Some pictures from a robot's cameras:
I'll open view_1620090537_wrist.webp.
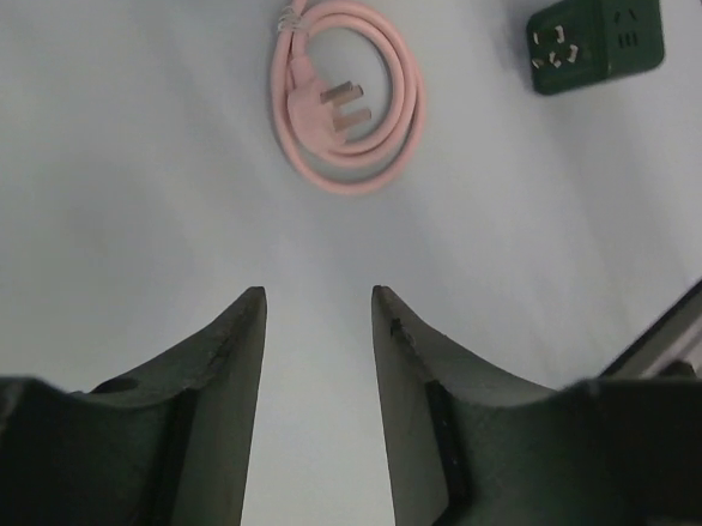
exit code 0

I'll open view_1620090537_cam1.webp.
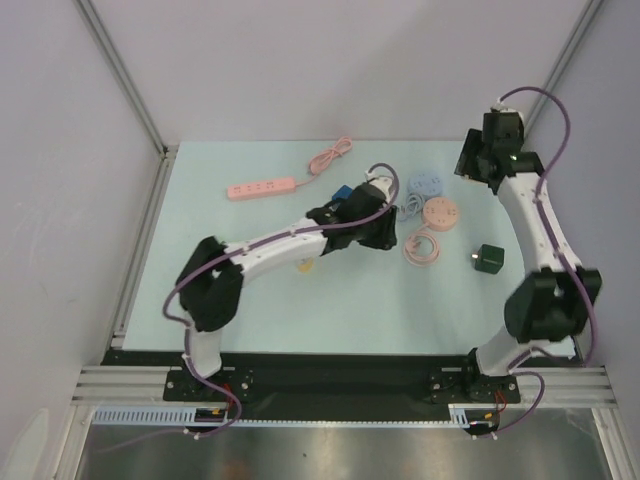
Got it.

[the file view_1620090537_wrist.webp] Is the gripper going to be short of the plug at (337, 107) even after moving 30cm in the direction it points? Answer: Nope
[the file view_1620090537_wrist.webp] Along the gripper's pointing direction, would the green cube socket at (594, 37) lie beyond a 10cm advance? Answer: Yep
